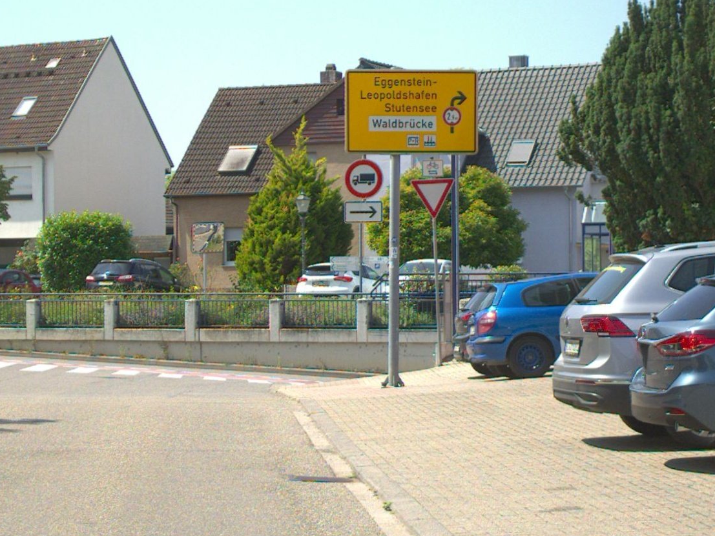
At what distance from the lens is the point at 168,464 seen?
17.9 m

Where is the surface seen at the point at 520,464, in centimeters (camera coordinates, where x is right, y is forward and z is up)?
(128, 1738, -153)

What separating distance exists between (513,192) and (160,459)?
2304 inches

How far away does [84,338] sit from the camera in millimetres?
63970

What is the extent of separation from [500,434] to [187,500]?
5.84m

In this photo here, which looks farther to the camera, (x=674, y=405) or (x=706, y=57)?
(x=706, y=57)

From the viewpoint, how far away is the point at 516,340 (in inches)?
1228

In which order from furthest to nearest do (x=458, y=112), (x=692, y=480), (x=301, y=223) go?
(x=301, y=223) → (x=458, y=112) → (x=692, y=480)

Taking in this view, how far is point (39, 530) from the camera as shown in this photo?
1309 cm

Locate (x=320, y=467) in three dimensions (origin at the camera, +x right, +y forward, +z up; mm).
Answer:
(-299, 17936, -1613)

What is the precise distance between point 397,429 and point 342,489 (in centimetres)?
568

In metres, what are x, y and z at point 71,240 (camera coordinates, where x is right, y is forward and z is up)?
(-10.20, 78.62, 0.98)

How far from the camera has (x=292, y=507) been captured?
1468cm

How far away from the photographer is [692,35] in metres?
29.2

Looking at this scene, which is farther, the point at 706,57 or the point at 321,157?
the point at 321,157

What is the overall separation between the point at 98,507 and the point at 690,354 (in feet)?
14.4

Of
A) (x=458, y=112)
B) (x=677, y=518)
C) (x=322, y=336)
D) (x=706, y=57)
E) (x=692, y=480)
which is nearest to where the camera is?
(x=677, y=518)

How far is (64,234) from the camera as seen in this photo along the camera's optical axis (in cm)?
7940

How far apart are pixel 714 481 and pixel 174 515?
12.9ft

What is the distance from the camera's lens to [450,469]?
1723cm

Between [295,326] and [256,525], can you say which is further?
[295,326]

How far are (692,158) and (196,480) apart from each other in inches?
529

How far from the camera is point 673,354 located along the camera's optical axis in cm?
1632
